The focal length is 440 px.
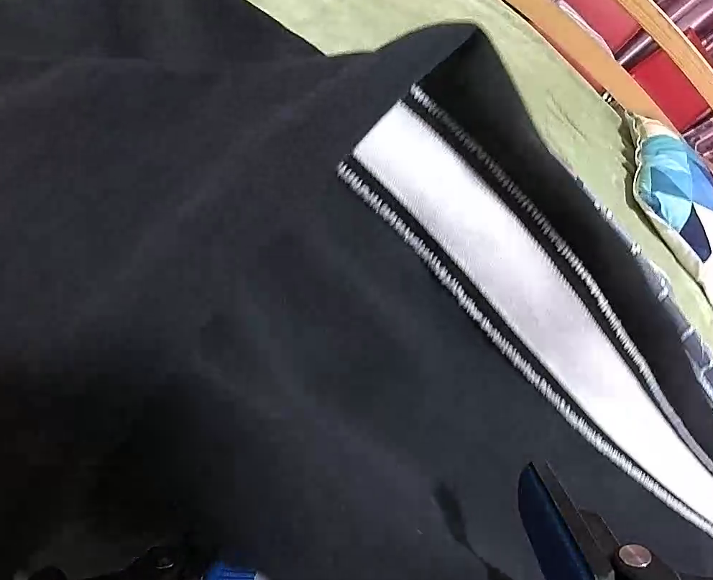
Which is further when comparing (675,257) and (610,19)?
(610,19)

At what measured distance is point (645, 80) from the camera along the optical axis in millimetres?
1487

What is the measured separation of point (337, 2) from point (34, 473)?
39.7 cm

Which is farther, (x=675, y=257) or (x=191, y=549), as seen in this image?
(x=675, y=257)

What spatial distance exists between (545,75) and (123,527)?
27.55 inches

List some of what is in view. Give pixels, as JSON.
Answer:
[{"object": "black pants", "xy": [157, 287]}]

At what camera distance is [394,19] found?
38.2 cm

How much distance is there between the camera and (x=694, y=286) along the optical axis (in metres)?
0.49

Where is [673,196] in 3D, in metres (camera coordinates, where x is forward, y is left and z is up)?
(0.464, -0.406, 0.139)

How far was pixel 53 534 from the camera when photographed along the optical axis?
74mm

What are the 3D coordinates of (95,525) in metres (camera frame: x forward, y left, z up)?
(0.081, 0.064, -0.052)

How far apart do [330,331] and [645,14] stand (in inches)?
34.08

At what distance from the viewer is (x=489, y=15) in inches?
23.99

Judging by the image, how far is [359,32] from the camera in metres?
0.31

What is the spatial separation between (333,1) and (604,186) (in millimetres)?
354

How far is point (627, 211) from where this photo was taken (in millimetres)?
456

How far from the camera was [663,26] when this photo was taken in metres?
0.56

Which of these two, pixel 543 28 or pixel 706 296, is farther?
pixel 543 28
